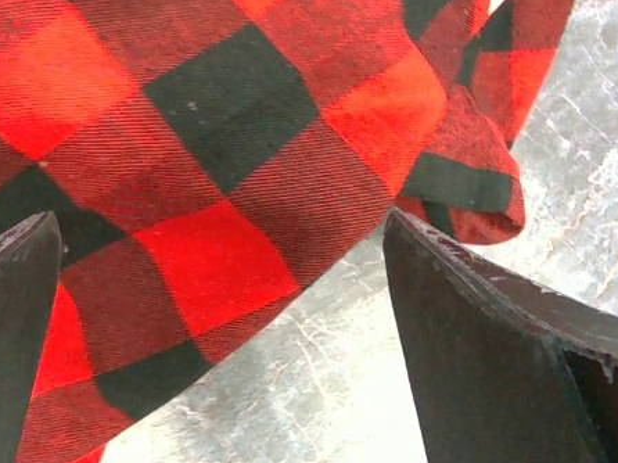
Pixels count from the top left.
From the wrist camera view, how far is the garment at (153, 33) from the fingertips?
It's 5.9 centimetres.

